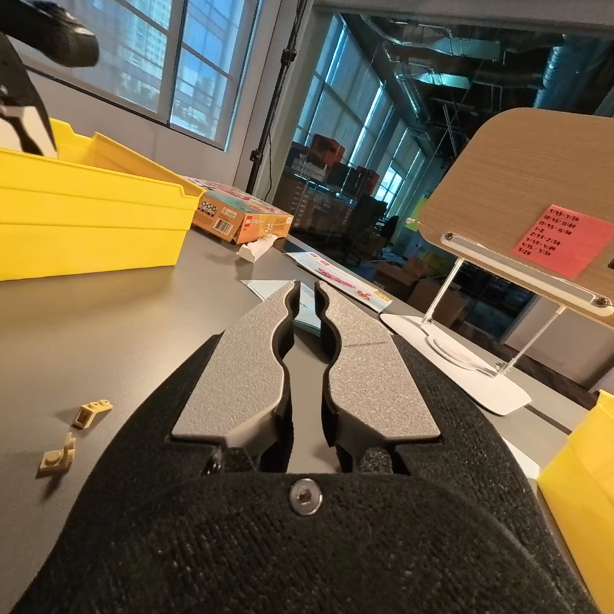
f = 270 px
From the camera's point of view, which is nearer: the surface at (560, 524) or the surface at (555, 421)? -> The surface at (560, 524).
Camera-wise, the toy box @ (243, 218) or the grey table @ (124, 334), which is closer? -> The grey table.
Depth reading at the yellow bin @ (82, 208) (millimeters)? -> 224 mm.
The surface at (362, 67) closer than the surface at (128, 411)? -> No.
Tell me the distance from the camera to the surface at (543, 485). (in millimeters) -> 244 mm.
